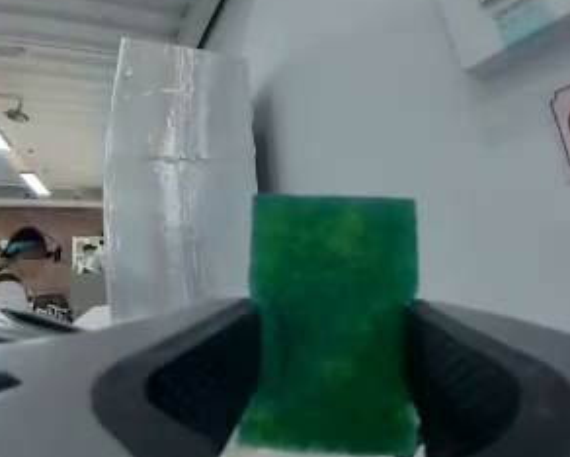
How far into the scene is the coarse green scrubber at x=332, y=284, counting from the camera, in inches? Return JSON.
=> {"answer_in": 4.3}
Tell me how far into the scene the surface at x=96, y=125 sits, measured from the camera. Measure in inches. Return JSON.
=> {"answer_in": 116.0}
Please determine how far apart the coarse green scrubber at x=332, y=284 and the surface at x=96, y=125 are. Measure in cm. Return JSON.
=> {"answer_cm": 372.2}
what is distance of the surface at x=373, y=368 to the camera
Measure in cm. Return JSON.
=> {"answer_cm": 10.7}
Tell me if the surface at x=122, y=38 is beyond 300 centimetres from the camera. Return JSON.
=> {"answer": false}
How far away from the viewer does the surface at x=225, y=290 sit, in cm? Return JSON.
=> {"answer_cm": 69.6}
